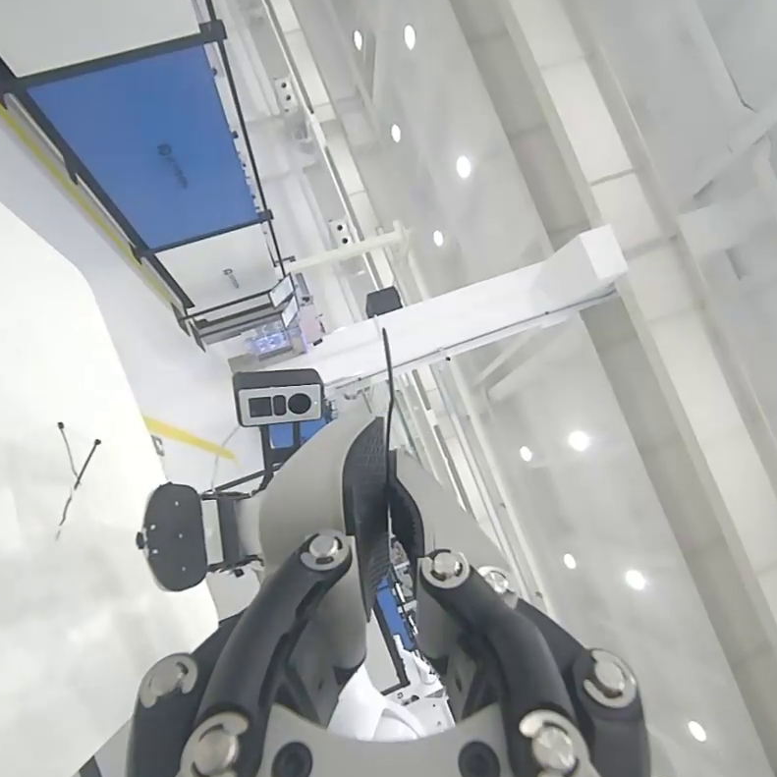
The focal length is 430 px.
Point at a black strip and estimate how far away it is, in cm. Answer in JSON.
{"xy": [211, 30], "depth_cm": 155.7}
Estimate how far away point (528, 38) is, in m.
3.015
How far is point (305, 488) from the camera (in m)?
0.103
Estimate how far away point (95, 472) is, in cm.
48.7
